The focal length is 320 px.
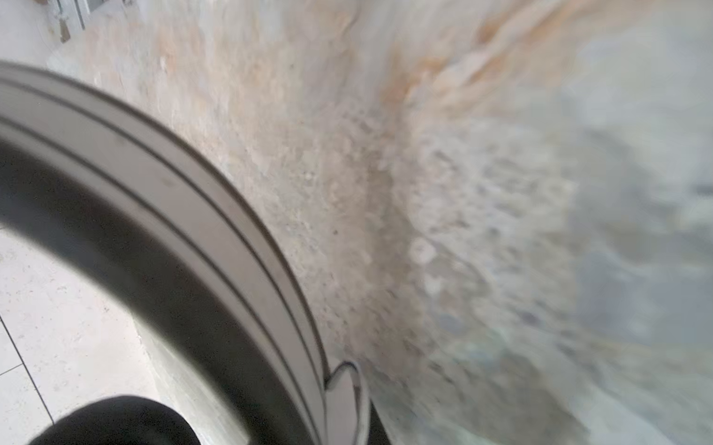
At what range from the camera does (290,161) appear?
90 mm

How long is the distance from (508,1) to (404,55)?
18mm

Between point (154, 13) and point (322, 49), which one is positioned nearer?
point (322, 49)

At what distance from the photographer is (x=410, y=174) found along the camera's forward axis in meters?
0.070

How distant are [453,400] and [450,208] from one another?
0.047 metres

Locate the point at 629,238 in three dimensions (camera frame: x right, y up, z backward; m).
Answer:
(0.041, -0.002, -0.054)

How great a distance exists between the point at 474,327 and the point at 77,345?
1.048 feet

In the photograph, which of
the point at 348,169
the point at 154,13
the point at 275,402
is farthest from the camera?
the point at 154,13

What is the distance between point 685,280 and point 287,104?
82 mm

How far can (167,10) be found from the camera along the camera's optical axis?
0.329 ft

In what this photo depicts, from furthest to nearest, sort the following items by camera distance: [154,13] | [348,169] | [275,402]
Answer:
1. [154,13]
2. [348,169]
3. [275,402]

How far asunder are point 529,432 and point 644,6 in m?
0.074

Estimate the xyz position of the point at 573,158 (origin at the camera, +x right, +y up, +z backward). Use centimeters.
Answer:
(3.3, 0.9, -5.5)

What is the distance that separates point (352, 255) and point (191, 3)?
3.44 inches

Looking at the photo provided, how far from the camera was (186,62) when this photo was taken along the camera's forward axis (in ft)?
0.338

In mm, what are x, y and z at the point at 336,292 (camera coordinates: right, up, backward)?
(-7, -20, -95)

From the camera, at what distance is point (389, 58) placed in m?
0.065

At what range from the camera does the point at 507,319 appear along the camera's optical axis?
6.9 cm

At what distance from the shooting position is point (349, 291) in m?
0.092

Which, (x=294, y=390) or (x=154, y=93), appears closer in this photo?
(x=294, y=390)

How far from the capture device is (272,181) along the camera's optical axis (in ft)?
0.316

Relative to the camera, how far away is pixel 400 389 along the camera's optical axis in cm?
9.3

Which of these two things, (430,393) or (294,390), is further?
(430,393)
